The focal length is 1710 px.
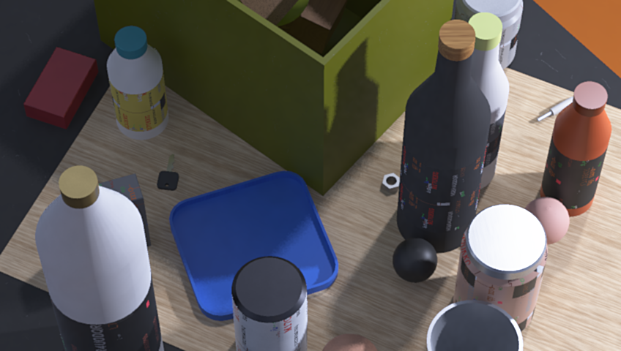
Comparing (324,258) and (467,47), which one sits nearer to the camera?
(467,47)

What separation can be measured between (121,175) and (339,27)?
28.3 cm

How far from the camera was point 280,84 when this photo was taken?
1.58 meters

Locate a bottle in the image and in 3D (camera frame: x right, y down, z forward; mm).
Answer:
(444,145), at (116, -26, 1490)

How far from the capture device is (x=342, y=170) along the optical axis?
5.531ft

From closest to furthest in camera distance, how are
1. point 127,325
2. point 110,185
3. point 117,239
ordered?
1. point 117,239
2. point 127,325
3. point 110,185

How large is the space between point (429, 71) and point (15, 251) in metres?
0.45

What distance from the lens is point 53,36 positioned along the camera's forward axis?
1790mm

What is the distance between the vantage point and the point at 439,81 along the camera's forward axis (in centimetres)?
145.4

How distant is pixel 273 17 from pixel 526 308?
36.0 cm

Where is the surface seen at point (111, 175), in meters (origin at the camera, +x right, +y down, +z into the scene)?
(-0.197, 0.000, 1.697)

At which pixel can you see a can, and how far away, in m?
(269, 306), 1.481 m

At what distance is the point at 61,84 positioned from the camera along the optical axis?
172.9 centimetres

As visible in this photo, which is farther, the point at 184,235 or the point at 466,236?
the point at 184,235

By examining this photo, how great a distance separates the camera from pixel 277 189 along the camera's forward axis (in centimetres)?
168.4

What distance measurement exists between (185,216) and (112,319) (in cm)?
25.3

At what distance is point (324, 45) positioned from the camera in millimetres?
1711

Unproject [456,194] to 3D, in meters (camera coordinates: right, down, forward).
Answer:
(0.133, 0.018, 1.561)

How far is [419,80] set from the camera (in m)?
1.72
